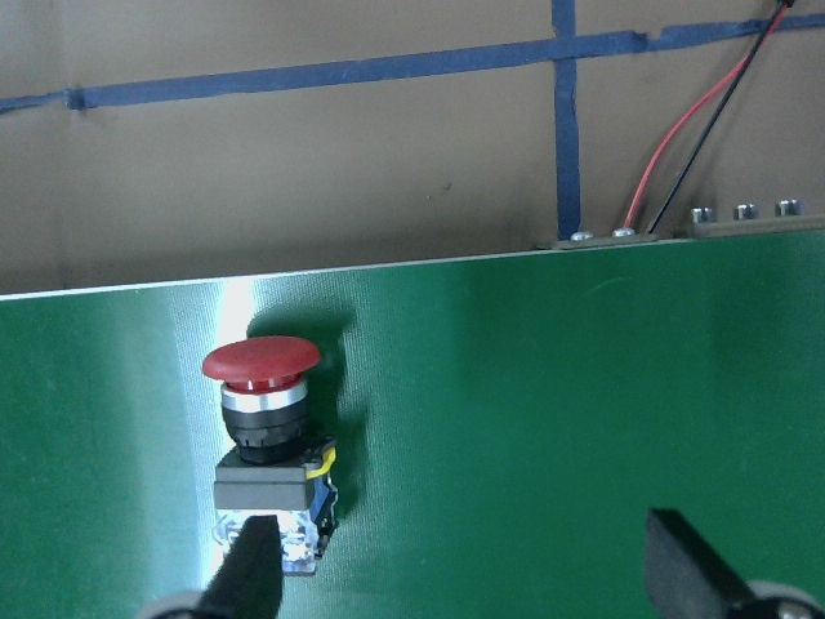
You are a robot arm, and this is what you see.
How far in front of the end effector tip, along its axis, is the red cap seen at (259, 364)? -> 0.042 m along the approach axis.
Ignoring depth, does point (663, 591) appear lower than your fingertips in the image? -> Yes.
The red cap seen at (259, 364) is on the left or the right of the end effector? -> That's left.
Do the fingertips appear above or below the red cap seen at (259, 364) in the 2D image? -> In the 2D image, the fingertips are below the red cap seen at (259, 364).
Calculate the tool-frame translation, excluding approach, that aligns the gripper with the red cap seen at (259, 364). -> Go 0.063 m left and 0.035 m up.
